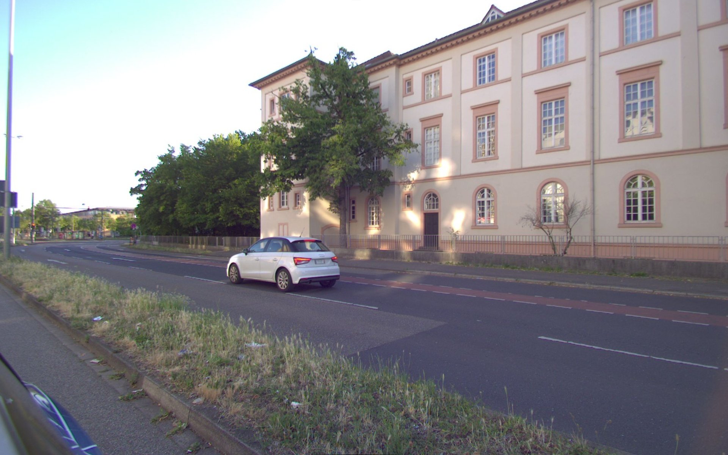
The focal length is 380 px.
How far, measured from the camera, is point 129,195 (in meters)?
44.8

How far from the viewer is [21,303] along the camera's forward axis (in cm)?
825

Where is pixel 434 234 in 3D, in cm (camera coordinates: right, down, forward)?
(476, 49, 2372)

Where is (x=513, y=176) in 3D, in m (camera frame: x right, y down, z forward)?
(8.30, -2.58, 20.24)

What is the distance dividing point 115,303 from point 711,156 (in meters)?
20.6

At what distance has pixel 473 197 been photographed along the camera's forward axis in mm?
21806

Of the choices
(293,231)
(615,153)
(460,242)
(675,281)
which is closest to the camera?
(675,281)

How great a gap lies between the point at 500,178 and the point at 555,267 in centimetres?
710

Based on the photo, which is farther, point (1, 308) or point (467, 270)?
point (467, 270)

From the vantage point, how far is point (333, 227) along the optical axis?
2678cm

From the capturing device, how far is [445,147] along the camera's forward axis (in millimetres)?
23153

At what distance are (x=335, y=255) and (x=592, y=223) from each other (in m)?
14.3

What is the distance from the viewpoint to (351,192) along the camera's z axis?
91.0 feet

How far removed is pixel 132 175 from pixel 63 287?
42155mm

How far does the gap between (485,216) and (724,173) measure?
12445 mm

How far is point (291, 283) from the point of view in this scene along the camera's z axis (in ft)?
30.7

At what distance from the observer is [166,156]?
41.3 metres

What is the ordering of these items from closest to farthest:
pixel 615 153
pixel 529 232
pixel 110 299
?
pixel 110 299 < pixel 615 153 < pixel 529 232

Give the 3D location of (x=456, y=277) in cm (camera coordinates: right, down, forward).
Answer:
(375, 191, 1448)

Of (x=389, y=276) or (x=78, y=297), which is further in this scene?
(x=389, y=276)

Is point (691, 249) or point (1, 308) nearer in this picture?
point (1, 308)

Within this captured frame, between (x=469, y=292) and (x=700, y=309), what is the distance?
188 inches

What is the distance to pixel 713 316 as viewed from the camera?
7.24 meters
